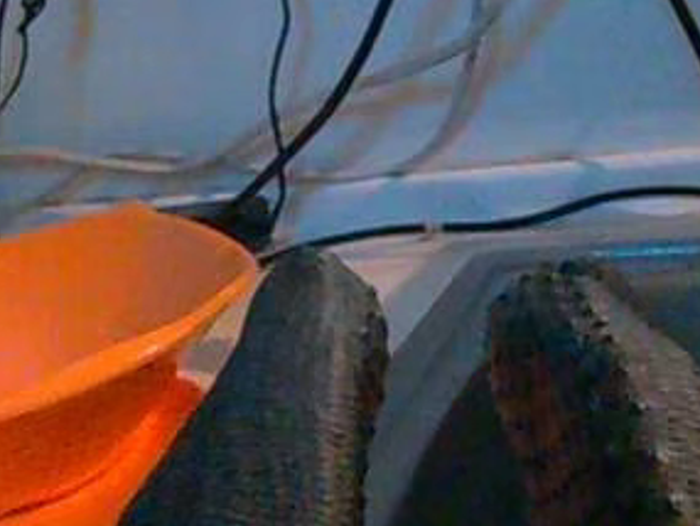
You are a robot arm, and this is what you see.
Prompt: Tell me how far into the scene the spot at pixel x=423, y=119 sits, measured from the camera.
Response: The spot at pixel x=423, y=119 appears at a camera distance of 59.6 cm.

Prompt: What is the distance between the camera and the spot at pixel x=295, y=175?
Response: The camera sees the spot at pixel x=295, y=175 at a depth of 62.8 cm.

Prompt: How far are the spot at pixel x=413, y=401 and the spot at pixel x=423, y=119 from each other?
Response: The spot at pixel x=423, y=119 lies at a distance from the spot at pixel x=413, y=401 of about 26.3 cm.

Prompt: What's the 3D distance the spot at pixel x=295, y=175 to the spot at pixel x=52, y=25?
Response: Straight-line distance, the spot at pixel x=295, y=175 to the spot at pixel x=52, y=25: 19.9 cm.

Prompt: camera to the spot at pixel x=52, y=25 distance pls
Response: The spot at pixel x=52, y=25 is at a depth of 66.0 cm.

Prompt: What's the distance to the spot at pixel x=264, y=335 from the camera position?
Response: Relative to the camera, the spot at pixel x=264, y=335 sits at a depth of 8.5 cm.

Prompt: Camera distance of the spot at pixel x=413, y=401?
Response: The depth of the spot at pixel x=413, y=401 is 37.6 cm.

